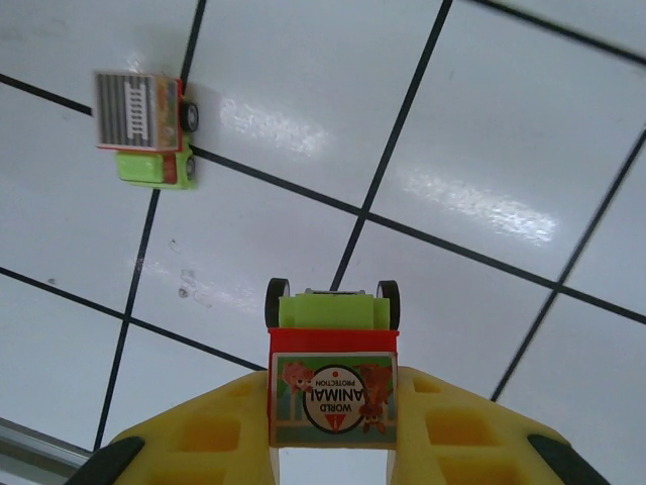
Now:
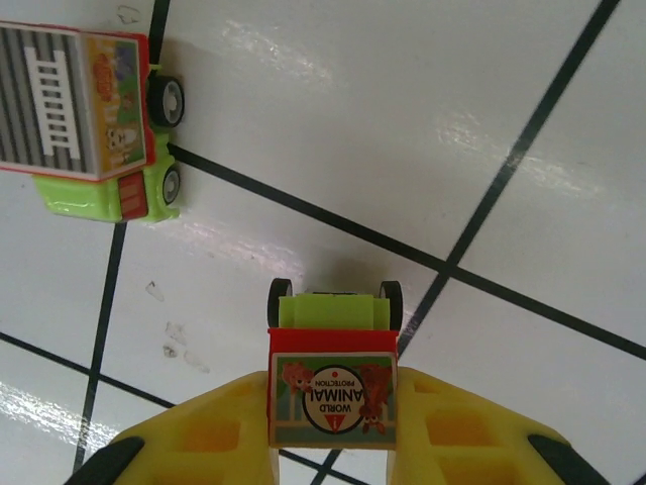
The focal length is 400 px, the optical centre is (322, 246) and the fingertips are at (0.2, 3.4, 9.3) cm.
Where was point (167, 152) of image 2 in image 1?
[188, 146]
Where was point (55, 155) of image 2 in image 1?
[133, 138]
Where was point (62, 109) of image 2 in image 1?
[140, 113]
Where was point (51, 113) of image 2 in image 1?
[134, 115]
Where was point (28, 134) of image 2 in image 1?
[120, 127]
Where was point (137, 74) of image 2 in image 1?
[176, 99]
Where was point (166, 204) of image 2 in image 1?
[187, 179]
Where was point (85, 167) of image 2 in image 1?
[149, 143]
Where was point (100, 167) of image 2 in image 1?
[157, 144]
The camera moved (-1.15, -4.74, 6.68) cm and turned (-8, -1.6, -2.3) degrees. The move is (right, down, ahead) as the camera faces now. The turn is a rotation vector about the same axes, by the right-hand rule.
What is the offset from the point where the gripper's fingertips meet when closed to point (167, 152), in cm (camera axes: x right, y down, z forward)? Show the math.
Match in image 1: (188, 146)
Lens distortion: small
Without the rotation = (188, 146) rotated by (8, 1.6, 2.3) degrees = (200, 80)
Disparity in y = 80 − 152 = -72 px
Pixels from centre = 80 − 246 = -166 px
Depth = (focal length × move down − pixels from centre × move ahead) ÷ disparity = (400 × (-4.74) − (-166) × 6.68) ÷ (-72) = (-1896 − (-1108.88)) ÷ (-72) = -787.12 ÷ (-72) = 10.9 cm
Right of the camera = (x − centre x) × depth ÷ focal length = (167 − 322) × 10.9 ÷ 400 = -4.2 cm
Down from the camera = (y − centre y) × depth ÷ focal length = (152 − 246) × 10.9 ÷ 400 = -2.6 cm
From the fingertips = (right, down, depth) − fingertips = (-4.2, -2.6, 10.9) − (0.2, 3.4, 9.3) = (-4.4, -6.0, 1.6) cm
If I closed now, would that point be between the fingertips? no
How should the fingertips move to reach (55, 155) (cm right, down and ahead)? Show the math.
Match in image 1: (133, 138)
Lens distortion: small
Without the rotation = (133, 138) rotated by (8, 1.6, 2.3) degrees = (143, 69)
Disparity in x = 143 − 55 = 88 px
Pixels from centre = 143 − 322 = -179 px
Depth = (focal length × move right − pixels from centre × move ahead) ÷ disparity = (400 × (-1.15) − (-179) × 6.68) ÷ 88 = (-460 − (-1195.72)) ÷ 88 = 735.72 ÷ 88 = 8.4 cm
Right of the camera = (x − centre x) × depth ÷ focal length = (55 − 322) × 8.4 ÷ 400 = -5.6 cm
Down from the camera = (y − centre y) × depth ÷ focal length = (155 − 246) × 8.4 ÷ 400 = -1.9 cm
From the fingertips = (right, down, depth) − fingertips = (-5.6, -1.9, 8.4) − (0.2, 3.4, 9.3) = (-5.8, -5.3, -0.9) cm
If I closed now, would that point be between the fingertips? no
